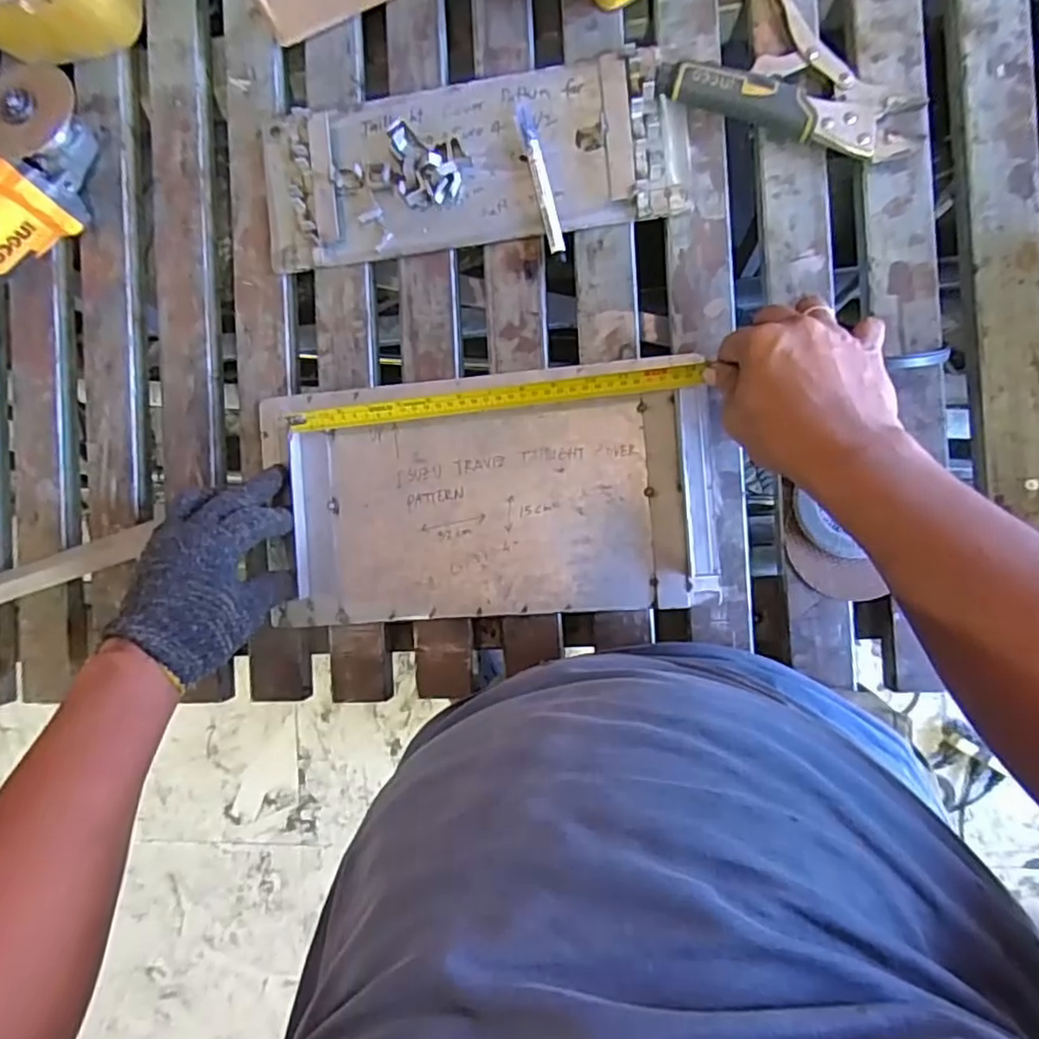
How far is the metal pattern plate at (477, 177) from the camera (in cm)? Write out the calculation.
Edges: (266, 193), (684, 127)
True size ≈ 35.3 cm
Size in pixels = sqrt((684 - 266)^2 + (193 - 127)^2) = 423 px
Focal length ≈ 660 px
Distance from the camera = focal length * true size / size in pixels = 660 * 35.3 / 423 = 55.1 cm
